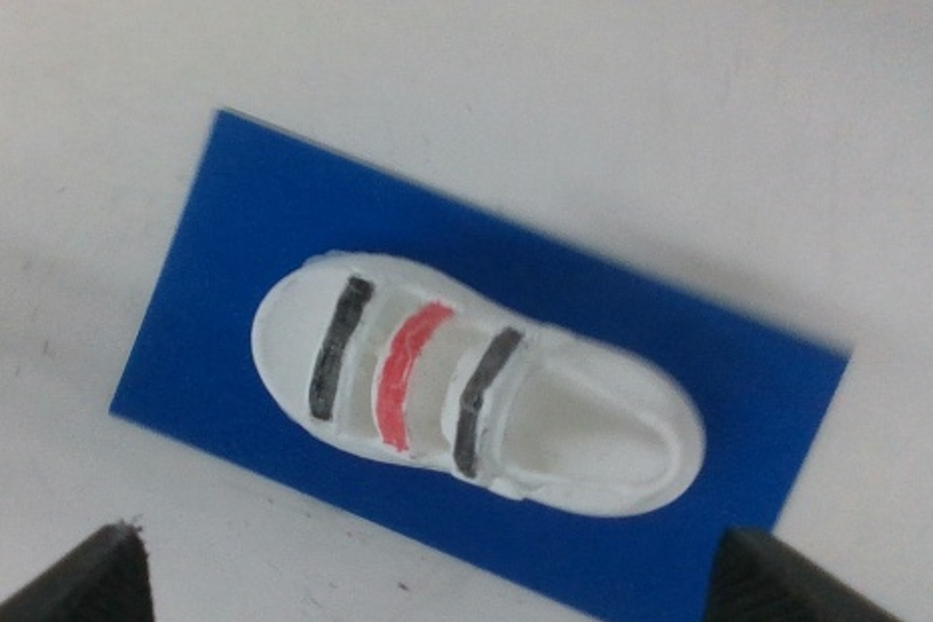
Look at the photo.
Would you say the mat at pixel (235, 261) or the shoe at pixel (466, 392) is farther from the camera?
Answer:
the mat
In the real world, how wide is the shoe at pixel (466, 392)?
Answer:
approx. 0.045 metres
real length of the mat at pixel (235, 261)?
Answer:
approx. 0.190 metres
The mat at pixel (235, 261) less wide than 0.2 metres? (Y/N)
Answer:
Y
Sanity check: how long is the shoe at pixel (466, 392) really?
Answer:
approx. 0.128 metres
